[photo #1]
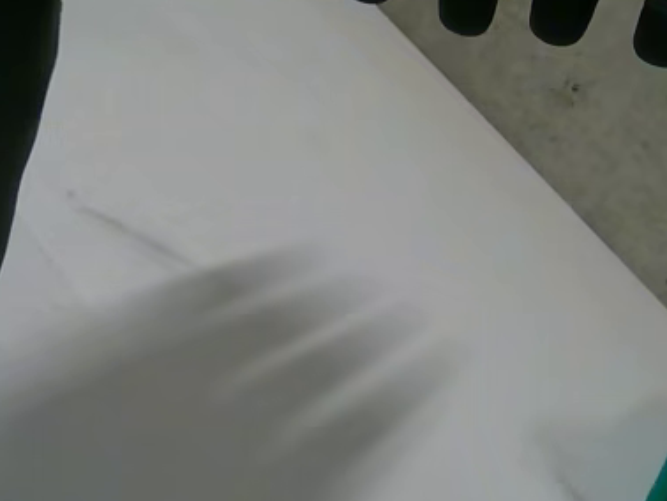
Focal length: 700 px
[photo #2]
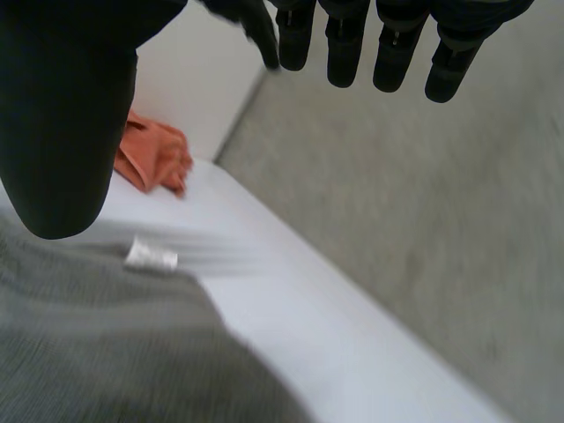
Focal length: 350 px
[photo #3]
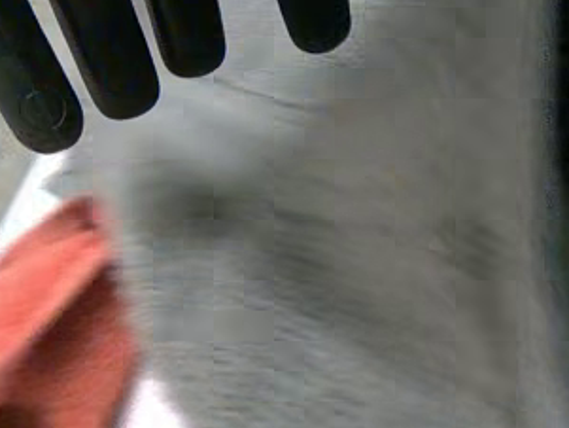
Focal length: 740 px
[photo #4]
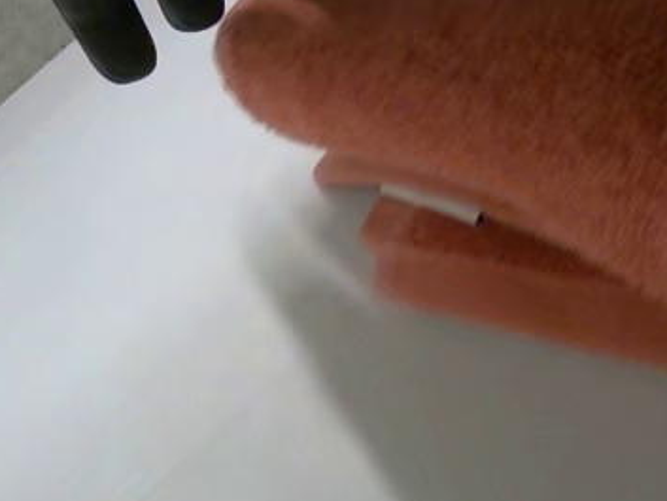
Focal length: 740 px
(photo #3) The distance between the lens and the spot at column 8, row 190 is 0.57 metres.
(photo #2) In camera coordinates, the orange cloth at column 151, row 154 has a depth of 0.55 metres.
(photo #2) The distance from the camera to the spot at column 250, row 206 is 0.80 metres.
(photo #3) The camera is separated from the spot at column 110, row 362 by 0.21 metres.
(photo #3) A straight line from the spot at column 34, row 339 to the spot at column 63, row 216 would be 0.09 metres long.
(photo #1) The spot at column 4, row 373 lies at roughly 0.18 metres from the camera.
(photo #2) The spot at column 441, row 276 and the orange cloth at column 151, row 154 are 0.54 metres apart.
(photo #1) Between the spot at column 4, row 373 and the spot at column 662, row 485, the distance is 0.32 metres.
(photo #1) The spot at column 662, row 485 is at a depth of 0.35 metres.
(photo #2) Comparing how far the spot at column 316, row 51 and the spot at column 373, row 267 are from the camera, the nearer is the spot at column 373, row 267.
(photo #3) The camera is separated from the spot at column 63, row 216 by 0.28 metres.
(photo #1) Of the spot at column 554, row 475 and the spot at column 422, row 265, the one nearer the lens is the spot at column 554, row 475.
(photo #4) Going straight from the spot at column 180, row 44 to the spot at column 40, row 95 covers 0.18 metres.
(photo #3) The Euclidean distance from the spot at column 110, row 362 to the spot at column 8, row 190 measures 0.40 metres.
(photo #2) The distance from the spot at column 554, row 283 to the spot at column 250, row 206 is 0.58 metres.
